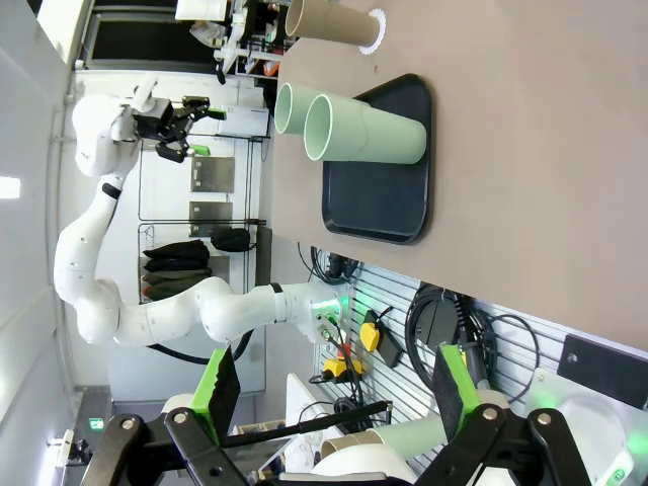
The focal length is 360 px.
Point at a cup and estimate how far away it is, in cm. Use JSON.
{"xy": [345, 131], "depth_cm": 42.6}
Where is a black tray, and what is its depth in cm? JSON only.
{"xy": [372, 199], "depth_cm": 63.2}
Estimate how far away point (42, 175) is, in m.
2.78
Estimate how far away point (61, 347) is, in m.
3.32
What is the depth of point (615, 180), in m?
0.25
